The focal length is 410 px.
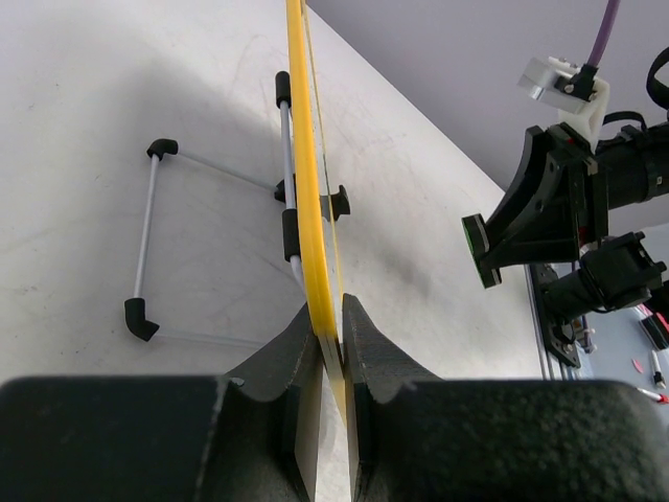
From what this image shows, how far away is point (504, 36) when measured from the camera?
2.201 ft

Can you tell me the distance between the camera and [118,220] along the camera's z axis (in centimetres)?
25.8

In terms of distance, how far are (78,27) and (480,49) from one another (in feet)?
1.985

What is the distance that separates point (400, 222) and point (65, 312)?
350 mm

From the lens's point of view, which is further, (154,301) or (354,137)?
(354,137)

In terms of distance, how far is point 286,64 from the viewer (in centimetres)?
50.2

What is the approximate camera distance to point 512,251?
37.0 cm

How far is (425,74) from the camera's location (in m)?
0.735

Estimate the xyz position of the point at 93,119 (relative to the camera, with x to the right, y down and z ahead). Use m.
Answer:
(-0.171, -0.097, 0.285)

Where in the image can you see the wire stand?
[144,246]

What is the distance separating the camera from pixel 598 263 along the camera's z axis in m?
0.546

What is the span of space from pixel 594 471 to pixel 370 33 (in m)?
0.789

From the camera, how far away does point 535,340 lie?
54.6 centimetres

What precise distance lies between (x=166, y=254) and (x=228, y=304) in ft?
0.170

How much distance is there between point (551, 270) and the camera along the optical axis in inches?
27.10

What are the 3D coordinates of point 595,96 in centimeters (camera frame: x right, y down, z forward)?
(18.5, -11.6, 29.2)

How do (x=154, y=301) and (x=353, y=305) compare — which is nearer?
(x=353, y=305)

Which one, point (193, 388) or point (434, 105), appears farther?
point (434, 105)
